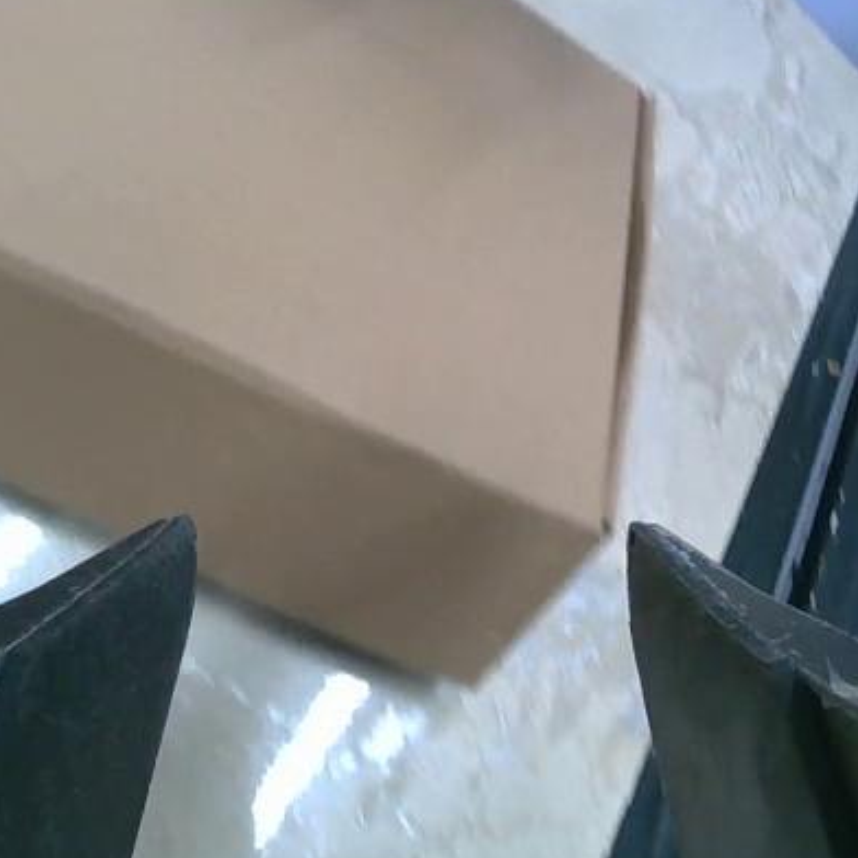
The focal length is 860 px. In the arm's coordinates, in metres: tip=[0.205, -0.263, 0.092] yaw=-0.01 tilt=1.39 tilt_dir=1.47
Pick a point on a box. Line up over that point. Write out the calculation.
Box: pixel (250, 235)
Going straight down, the gripper lands at: (263, 650)
Gap right in the image ≈ -0.032 m
Gap up in the image ≈ 0.069 m
Image right, in the arm's axes = (cos(yaw), sin(yaw)) = (cos(-0.01), sin(-0.01)) = (1.000, -0.010)
Image up, in the arm's axes = (-sin(yaw), cos(yaw)) = (0.010, 1.000)
Move = gap right × image right + gap up × image up = -0.032 × (1.000, -0.010) + 0.069 × (0.010, 1.000) = (-0.031, 0.069) m
Goal = tip + move = (0.205, -0.263) + (-0.031, 0.069) = (0.174, -0.194) m
Length of the move = √((-0.031)² + 0.069²) = 0.076 m
Lined up before moving (within 0.02 m)? 0.076 ≥ 0.02, so no
